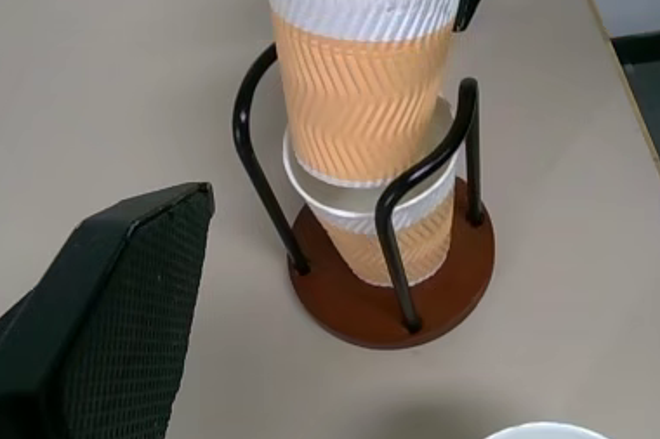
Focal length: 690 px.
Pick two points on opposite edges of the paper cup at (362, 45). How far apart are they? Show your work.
Actual size: about 5.8 cm
Edge pixels: (279, 60), (451, 31)
Size in pixels = sqrt((451 - 279)^2 + (60 - 31)^2) = 174 px
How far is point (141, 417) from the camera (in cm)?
7.5
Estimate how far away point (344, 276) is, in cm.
33.6
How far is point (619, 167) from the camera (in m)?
0.356
